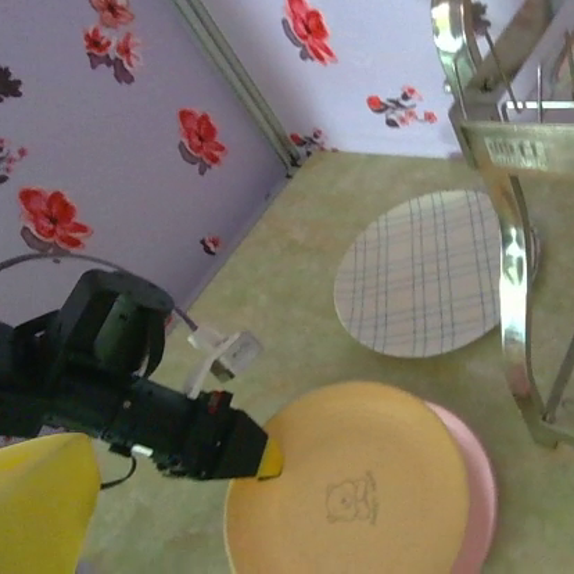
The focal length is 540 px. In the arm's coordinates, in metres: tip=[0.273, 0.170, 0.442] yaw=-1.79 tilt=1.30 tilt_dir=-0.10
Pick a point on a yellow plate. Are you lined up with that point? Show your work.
Yellow plate: at (368, 497)
Going straight down, the gripper lands: below the picture
Offset right in the picture ~ -0.145 m
Offset up in the picture ~ 0.152 m
Picture right, in the arm's axes = (cos(yaw), sin(yaw)) = (cos(-1.79), sin(-1.79)) = (-0.217, -0.976)
Picture up, in the arm's axes = (-sin(yaw), cos(yaw)) = (0.976, -0.217)
Move = offset right * picture right + offset up * picture up = -0.145 * (-0.217, -0.976) + 0.152 * (0.976, -0.217) = (0.180, 0.109) m
New position = tip + move = (0.273, 0.170) + (0.180, 0.109) = (0.453, 0.279) m
Length of the move = sqrt(0.180**2 + 0.109**2) = 0.210 m
Lined up (within 0.02 m)? 0.210 >= 0.02, so no
